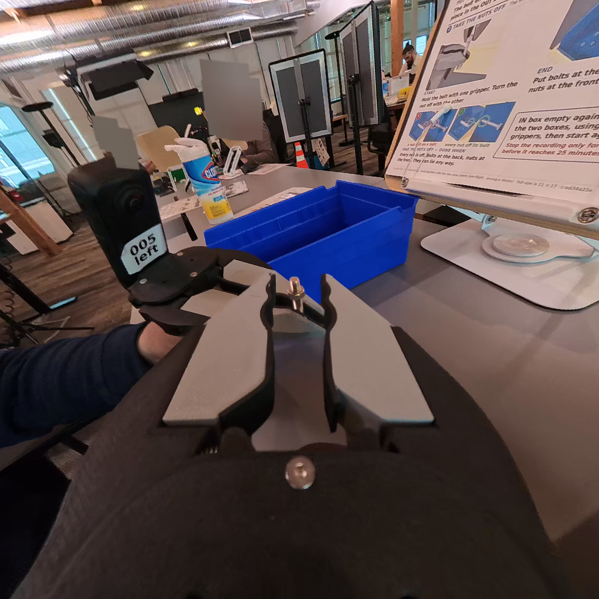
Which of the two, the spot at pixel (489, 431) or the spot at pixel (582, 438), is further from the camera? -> the spot at pixel (582, 438)
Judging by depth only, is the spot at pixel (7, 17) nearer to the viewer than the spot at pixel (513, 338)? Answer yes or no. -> no
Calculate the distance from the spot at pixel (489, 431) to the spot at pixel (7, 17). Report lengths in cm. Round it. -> around 728 cm
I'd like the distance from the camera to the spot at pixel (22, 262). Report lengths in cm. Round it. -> around 428 cm
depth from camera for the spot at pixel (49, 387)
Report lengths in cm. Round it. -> around 29 cm
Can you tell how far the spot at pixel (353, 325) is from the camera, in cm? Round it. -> around 9 cm
